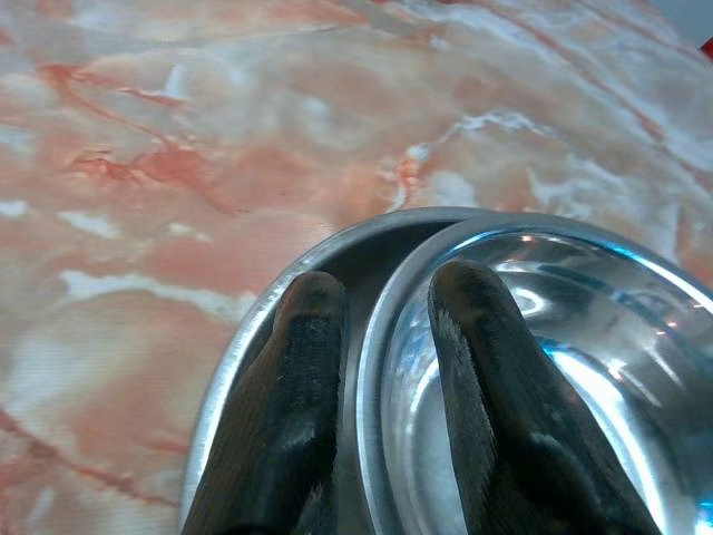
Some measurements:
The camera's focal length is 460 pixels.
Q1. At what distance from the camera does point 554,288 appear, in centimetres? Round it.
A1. approximately 16 cm

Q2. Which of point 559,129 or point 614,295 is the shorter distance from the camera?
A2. point 614,295

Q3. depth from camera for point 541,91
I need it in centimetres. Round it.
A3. approximately 33 cm

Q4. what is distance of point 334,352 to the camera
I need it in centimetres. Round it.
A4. approximately 7 cm

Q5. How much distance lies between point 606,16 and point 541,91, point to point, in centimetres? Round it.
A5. approximately 26 cm

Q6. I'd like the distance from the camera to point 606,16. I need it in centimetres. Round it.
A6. approximately 50 cm

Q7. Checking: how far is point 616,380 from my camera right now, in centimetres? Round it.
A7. approximately 17 cm

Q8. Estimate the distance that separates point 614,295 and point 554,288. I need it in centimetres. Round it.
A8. approximately 2 cm

